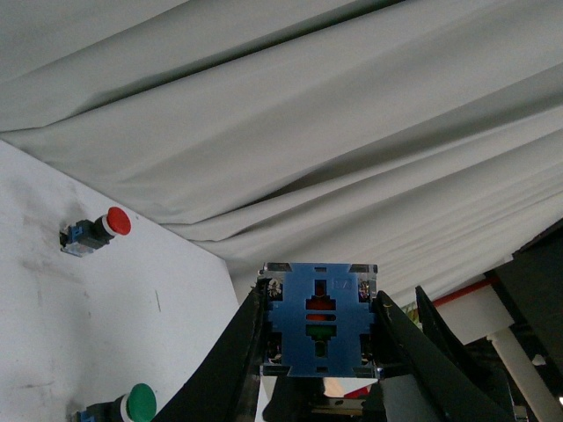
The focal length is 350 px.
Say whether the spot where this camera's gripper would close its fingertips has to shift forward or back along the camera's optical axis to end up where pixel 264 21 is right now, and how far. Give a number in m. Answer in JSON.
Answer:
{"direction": "forward", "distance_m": 0.238}

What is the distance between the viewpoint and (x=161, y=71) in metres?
0.363

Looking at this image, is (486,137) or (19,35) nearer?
(19,35)

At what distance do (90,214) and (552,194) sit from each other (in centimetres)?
138.3

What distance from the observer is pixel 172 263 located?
0.669 meters

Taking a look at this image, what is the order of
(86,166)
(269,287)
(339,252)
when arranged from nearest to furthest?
(269,287), (86,166), (339,252)

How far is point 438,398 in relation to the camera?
0.207 ft

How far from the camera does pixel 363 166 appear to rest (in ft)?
2.279

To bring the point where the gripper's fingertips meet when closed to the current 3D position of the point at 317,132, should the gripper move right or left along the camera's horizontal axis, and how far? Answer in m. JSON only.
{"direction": "right", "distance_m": 0.046}

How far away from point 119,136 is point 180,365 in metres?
0.359

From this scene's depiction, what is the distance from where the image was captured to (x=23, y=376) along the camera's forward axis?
1.024 feet

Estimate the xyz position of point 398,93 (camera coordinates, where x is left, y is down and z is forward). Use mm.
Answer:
(-173, -182, 520)

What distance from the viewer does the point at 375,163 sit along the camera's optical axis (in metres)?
0.695

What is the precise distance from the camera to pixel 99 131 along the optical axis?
41.3 centimetres

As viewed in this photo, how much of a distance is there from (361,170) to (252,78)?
34.6cm

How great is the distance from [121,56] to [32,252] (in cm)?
23.1

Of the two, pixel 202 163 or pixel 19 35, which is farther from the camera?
pixel 202 163

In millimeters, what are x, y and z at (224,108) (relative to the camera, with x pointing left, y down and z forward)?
(71, -134, 437)

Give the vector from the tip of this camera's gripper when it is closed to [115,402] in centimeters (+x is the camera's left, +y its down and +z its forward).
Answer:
(16.8, 15.7, 23.1)

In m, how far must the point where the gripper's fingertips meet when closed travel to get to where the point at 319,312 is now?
0.012

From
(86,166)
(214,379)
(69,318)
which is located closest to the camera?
(214,379)

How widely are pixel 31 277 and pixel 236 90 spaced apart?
0.302 m

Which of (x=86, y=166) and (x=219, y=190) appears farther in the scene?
(x=219, y=190)

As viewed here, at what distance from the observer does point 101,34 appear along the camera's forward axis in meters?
0.293

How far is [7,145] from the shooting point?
1.333ft

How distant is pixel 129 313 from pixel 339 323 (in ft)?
1.555

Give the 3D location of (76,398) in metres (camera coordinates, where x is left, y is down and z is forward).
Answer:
(0.209, 0.187, 0.355)
